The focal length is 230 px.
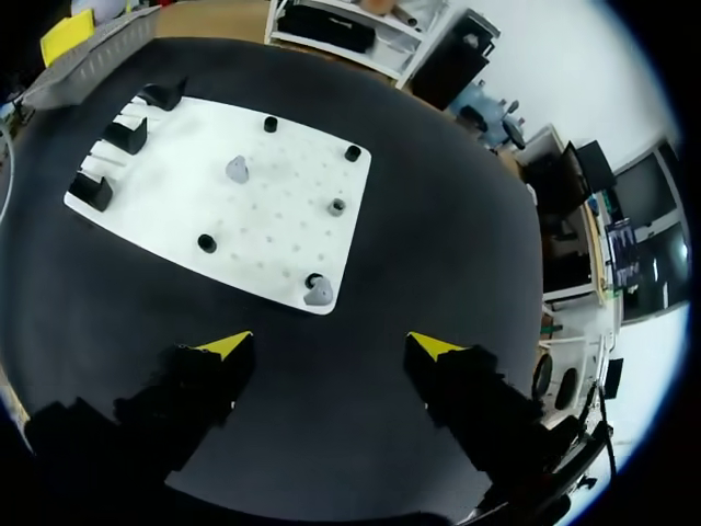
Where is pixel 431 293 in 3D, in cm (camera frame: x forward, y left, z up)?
(20.1, -8.7, -3.5)

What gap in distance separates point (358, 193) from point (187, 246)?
14.5cm

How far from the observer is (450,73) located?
125.7 centimetres

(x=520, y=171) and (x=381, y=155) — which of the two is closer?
(x=381, y=155)

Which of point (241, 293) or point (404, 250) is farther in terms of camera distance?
point (404, 250)

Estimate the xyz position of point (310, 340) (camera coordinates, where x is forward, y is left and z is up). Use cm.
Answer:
(15.9, 1.9, -6.1)

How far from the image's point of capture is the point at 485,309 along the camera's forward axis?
0.729ft

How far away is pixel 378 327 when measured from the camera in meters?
0.18

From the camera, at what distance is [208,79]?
0.19 m

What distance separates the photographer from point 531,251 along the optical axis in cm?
29.6

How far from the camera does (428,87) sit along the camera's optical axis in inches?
57.59

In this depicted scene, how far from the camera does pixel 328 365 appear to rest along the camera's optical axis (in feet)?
0.52

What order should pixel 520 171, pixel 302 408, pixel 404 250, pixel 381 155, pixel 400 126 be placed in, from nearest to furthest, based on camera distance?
pixel 302 408 < pixel 404 250 < pixel 381 155 < pixel 400 126 < pixel 520 171

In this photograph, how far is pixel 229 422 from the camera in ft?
0.41

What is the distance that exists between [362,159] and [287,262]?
121 mm

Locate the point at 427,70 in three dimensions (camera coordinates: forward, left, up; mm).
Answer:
(1318, -729, 1487)

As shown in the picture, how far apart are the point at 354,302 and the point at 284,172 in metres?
0.12

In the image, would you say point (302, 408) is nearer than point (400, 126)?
Yes

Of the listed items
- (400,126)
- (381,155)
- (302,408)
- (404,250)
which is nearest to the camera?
(302,408)

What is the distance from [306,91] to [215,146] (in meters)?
0.13

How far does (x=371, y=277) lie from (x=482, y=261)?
0.15 metres

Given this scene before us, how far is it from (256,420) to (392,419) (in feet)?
0.37

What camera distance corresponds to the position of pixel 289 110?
20.6 centimetres
